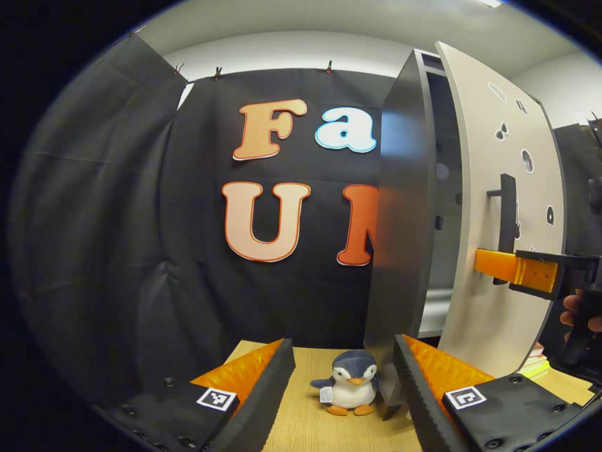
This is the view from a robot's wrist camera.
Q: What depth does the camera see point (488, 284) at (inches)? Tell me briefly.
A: Along the camera's viewing axis, point (488, 284) is 7.5 inches out.
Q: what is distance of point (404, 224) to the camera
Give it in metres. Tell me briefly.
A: The depth of point (404, 224) is 0.378 metres.
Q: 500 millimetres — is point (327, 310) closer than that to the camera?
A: No.
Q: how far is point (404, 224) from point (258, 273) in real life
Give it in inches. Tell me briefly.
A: Between point (258, 273) and point (404, 224), the distance is 22.0 inches.
